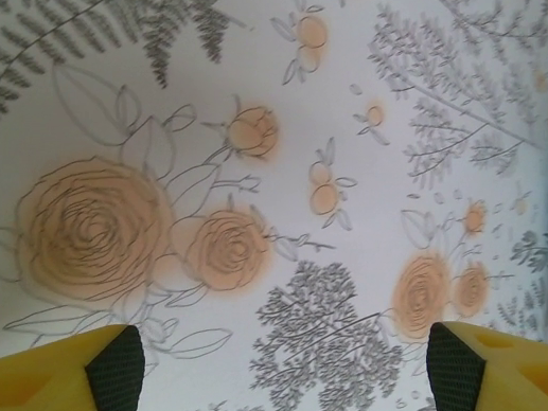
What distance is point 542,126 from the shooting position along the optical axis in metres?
0.25

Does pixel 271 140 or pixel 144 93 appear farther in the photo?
pixel 271 140

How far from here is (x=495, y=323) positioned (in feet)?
0.77

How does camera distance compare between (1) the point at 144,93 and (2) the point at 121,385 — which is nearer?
(2) the point at 121,385

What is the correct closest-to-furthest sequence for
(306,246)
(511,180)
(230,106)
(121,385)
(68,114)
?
(121,385), (68,114), (230,106), (306,246), (511,180)

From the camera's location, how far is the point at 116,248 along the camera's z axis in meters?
0.12

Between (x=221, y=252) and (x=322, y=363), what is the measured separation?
0.07m

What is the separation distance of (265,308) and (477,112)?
151 millimetres

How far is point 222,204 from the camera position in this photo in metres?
0.13

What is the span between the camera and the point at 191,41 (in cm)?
12.3

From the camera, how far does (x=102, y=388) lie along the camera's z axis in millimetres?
76

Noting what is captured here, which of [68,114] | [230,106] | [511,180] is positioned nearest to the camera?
[68,114]

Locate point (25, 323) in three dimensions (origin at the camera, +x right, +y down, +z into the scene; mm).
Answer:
(-63, 30, 106)

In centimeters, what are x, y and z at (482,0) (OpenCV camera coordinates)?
(10.7, -10.5, 20.5)

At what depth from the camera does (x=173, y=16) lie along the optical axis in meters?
0.12

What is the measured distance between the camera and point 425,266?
7.66 inches

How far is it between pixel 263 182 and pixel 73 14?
0.241 feet

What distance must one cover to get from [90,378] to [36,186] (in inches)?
2.18

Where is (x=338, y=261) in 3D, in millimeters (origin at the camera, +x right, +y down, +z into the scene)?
(25, 22, 163)

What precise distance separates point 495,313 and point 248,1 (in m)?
0.21

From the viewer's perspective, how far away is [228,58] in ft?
0.43

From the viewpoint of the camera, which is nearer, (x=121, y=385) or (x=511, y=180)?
(x=121, y=385)

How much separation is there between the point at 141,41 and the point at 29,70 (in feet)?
0.10
